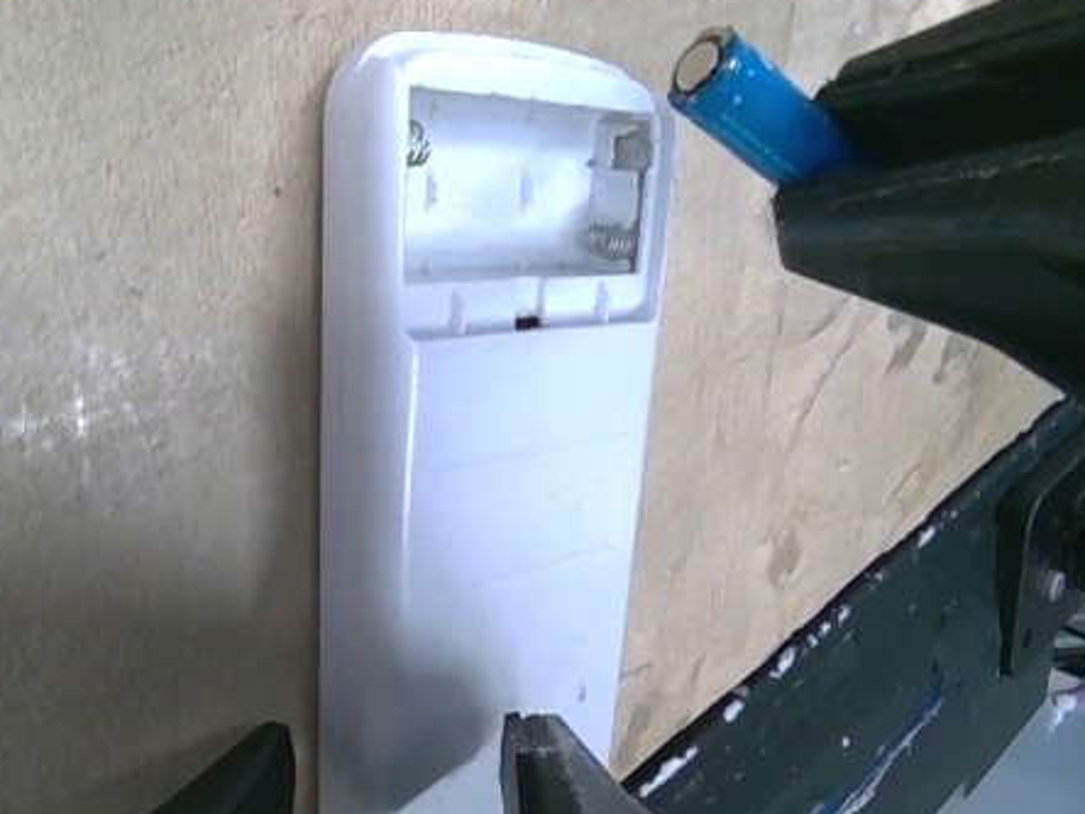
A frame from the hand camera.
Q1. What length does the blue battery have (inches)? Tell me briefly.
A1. About 0.9 inches, I think.

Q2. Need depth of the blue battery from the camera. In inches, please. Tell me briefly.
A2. Roughly 4.7 inches from the viewpoint.

